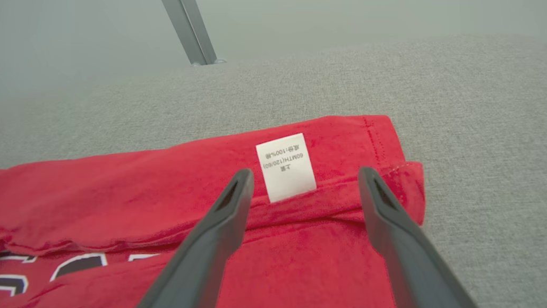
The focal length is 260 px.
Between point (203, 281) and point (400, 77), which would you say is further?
point (400, 77)

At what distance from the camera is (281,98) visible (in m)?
0.26

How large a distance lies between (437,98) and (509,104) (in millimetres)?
56

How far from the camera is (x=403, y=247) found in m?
0.07

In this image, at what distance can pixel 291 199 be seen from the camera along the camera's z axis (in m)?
0.15

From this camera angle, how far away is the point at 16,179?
222 millimetres

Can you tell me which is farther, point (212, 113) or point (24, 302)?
point (212, 113)

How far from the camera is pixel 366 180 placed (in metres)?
0.09

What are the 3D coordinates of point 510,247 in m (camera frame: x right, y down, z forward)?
(0.126, 0.050, 0.126)

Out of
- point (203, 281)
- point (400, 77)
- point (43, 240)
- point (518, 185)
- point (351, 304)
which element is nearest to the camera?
point (203, 281)

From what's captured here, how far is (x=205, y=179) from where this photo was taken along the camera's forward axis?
181 mm

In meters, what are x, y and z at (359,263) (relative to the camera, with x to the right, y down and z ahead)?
(0.046, 0.059, 0.136)

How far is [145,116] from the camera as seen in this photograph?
0.941 feet

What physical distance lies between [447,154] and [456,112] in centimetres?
5.2

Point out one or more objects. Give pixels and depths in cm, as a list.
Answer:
- label (286, 167): 14.3 cm

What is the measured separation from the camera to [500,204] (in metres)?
0.14

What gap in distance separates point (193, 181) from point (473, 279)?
0.560ft

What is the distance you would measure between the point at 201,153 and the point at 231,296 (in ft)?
0.31
